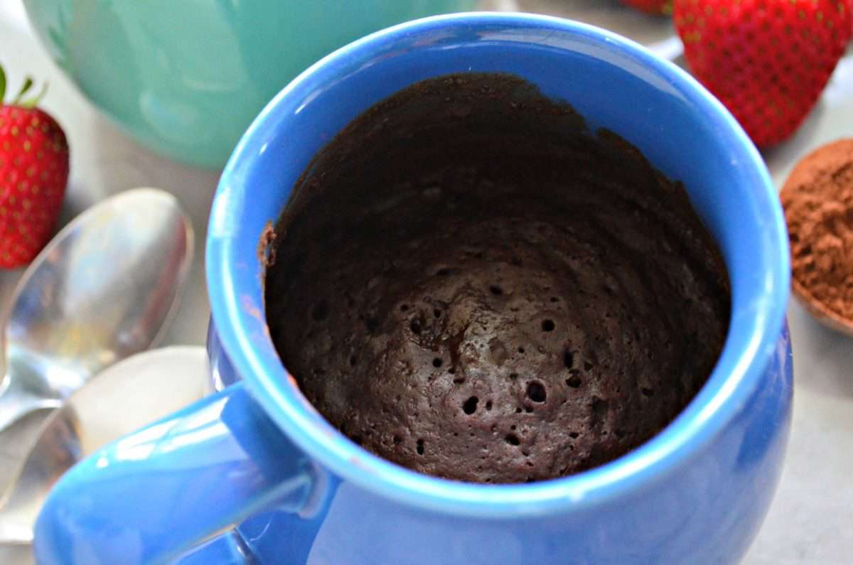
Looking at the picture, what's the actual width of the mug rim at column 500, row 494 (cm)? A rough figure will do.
Probably around 7cm.
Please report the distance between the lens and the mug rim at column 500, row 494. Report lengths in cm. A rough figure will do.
Depth: 18cm.
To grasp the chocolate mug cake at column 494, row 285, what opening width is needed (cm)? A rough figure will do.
Around 7cm across.
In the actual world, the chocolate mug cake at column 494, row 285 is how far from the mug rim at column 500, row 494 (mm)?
Approximately 97mm.
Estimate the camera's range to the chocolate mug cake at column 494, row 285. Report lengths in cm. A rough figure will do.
27cm from the camera.
